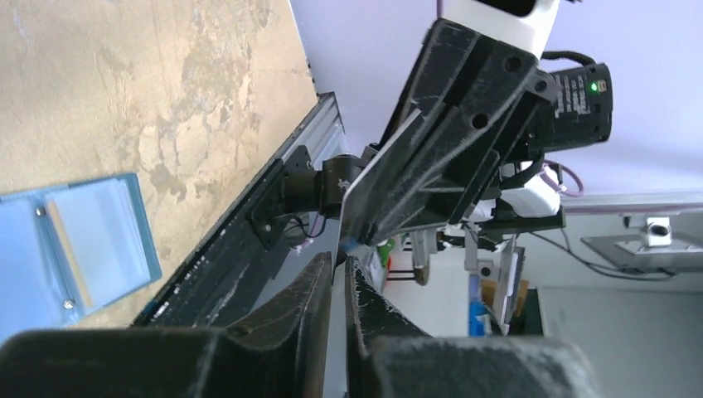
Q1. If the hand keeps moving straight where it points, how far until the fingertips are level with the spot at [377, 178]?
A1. I'd say 1.3 in.

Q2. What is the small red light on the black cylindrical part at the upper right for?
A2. The light is green, not red; its purpose isn't clear.

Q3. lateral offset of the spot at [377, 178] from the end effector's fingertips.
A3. I'd say 0.7 in to the right.

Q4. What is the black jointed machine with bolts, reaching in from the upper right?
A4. a robot arm

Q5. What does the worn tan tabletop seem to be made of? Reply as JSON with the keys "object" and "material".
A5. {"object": "tabletop", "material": "wood"}

